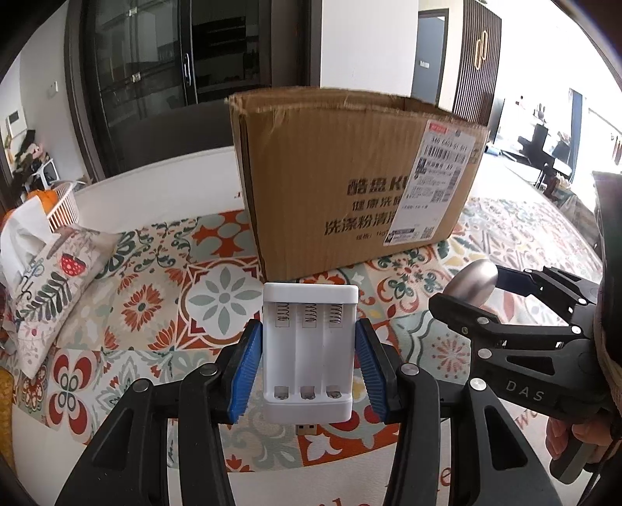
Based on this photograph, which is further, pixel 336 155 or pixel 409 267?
pixel 409 267

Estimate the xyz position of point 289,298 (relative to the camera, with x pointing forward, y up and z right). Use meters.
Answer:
(0.116, -0.016, -0.009)

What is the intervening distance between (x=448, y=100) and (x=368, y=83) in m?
1.69

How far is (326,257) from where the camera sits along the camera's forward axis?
216 millimetres

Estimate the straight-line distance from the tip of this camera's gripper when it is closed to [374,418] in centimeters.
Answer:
8.9

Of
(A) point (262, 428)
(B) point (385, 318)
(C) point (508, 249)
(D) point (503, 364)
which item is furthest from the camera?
(C) point (508, 249)

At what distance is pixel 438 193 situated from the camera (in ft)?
0.66

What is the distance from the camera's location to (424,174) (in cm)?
17.8

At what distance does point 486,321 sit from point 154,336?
25.3cm

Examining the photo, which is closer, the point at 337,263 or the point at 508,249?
the point at 337,263

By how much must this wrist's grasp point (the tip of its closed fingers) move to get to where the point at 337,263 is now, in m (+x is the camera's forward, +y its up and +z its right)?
(0.098, 0.036, 0.028)

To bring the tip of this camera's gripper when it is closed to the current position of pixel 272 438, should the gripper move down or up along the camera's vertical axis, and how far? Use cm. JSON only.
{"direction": "down", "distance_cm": 8.4}

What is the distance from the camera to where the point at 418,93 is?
270.6cm

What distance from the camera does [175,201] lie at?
0.33 m

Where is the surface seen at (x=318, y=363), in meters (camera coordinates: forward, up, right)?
(0.111, -0.049, 0.005)

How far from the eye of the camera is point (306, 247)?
199 millimetres

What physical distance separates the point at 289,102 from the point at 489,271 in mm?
262

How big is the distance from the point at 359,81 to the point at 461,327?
1.48 meters

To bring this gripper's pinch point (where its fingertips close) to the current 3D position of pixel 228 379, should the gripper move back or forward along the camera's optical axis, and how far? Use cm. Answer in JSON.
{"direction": "back", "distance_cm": 5.8}

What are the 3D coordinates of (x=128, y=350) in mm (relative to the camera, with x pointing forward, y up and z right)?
(165, -80, -167)

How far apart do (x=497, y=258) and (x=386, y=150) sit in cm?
24.2

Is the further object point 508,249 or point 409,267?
point 508,249

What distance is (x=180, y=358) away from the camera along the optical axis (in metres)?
0.17

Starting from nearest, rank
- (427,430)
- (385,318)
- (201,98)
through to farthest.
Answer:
1. (427,430)
2. (385,318)
3. (201,98)

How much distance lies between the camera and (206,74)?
87.36 inches

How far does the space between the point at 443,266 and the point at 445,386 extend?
0.683ft

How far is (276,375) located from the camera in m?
0.11
